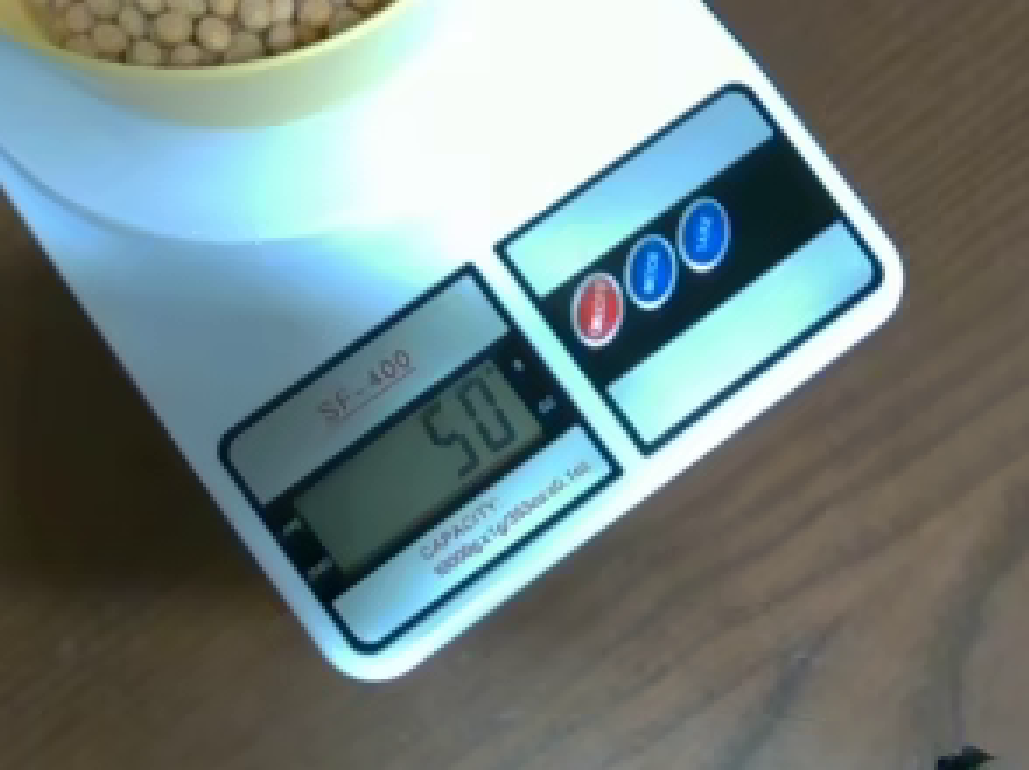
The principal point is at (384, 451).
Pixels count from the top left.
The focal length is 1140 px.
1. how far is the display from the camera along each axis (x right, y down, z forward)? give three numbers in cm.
(1.7, -0.4, 24.1)
